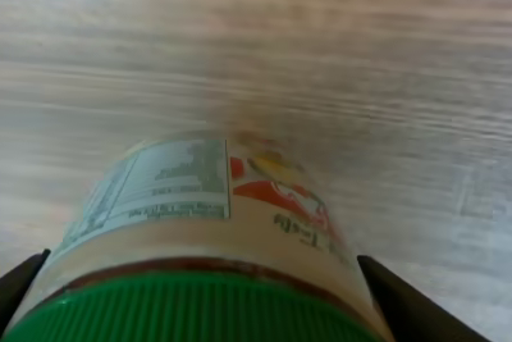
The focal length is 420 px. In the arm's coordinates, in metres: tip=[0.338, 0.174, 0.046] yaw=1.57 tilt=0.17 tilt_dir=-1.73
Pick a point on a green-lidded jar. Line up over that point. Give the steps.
Green-lidded jar: pixel (201, 264)
Where the gripper would land: (231, 155)
Error right in the picture ≈ 0.005 m, after correcting for the viewing angle (in raw pixels, the point is left of the landing spot)
Error up in the picture ≈ 0.025 m, after correcting for the viewing angle (in raw pixels, the point is below the landing spot)
Picture right, in the arm's axes = (cos(yaw), sin(yaw)) = (cos(1.57), sin(1.57)) = (0.001, 1.000)
Picture up, in the arm's axes = (-sin(yaw), cos(yaw)) = (-1.000, 0.001)
Move = error right * picture right + error up * picture up = 0.005 * (0.001, 1.000) + 0.025 * (-1.000, 0.001) = (-0.025, 0.005) m
Target = tip + move = (0.338, 0.174) + (-0.025, 0.005) = (0.313, 0.179) m
Length of the move = sqrt((-0.025)^2 + 0.005^2) = 0.025 m
Lined up already (within 0.02 m)? 0.025 >= 0.02, so no
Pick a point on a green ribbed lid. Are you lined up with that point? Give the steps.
Green ribbed lid: pixel (170, 311)
Where the gripper would land: (231, 155)
Error right in the picture ≈ 0.002 m
Error up in the picture ≈ 0.024 m, after correcting for the viewing angle (in raw pixels, the point is below the landing spot)
Picture right, in the arm's axes = (cos(yaw), sin(yaw)) = (cos(1.57), sin(1.57)) = (0.001, 1.000)
Picture up, in the arm's axes = (-sin(yaw), cos(yaw)) = (-1.000, 0.001)
Move = error right * picture right + error up * picture up = 0.002 * (0.001, 1.000) + 0.024 * (-1.000, 0.001) = (-0.024, 0.002) m
Target = tip + move = (0.338, 0.174) + (-0.024, 0.002) = (0.314, 0.176) m
Length of the move = sqrt((-0.024)^2 + 0.002^2) = 0.024 m
Lined up (within 0.02 m)? 0.024 >= 0.02, so no
